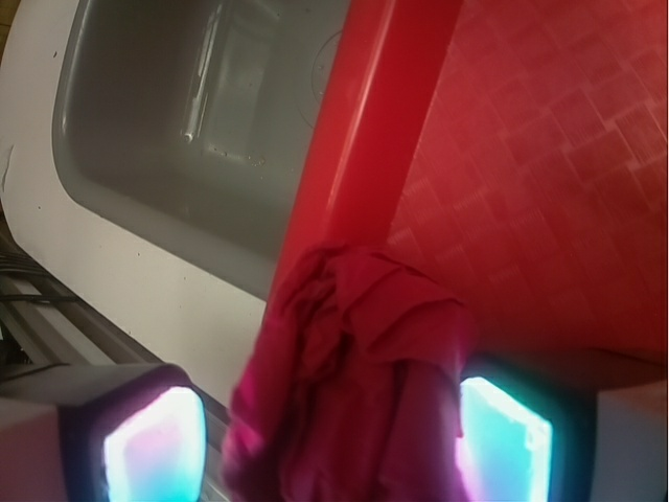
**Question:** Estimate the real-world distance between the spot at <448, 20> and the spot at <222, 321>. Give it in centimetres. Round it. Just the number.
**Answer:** 11

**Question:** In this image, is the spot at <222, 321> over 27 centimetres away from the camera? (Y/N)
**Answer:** N

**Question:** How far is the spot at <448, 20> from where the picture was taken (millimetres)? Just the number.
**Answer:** 72

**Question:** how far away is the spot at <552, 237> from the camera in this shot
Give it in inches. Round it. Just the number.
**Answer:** 3

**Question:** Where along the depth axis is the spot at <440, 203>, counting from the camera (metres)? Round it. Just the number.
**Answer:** 0.08

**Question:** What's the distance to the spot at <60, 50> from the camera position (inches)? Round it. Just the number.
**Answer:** 7

